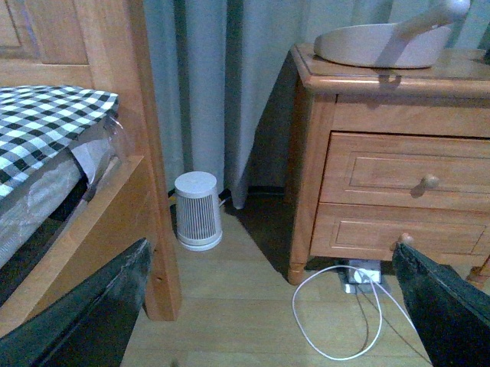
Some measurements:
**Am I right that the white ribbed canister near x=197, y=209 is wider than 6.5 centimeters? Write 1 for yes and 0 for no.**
1

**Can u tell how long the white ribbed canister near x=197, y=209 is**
It's 22.9 centimeters long.

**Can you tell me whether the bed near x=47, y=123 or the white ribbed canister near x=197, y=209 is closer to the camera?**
Closer: the bed

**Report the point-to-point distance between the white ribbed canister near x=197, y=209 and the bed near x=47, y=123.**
Close to 54.4 centimeters.

